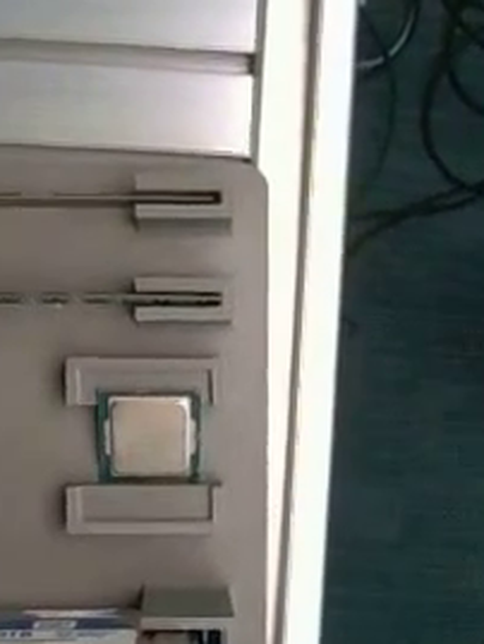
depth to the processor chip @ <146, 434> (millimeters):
349
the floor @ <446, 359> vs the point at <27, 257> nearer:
point at <27, 257>
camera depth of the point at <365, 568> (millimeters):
1211
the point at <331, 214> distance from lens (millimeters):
375
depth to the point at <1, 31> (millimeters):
367
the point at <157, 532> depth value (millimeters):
349
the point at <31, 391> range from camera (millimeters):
355
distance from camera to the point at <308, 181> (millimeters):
377
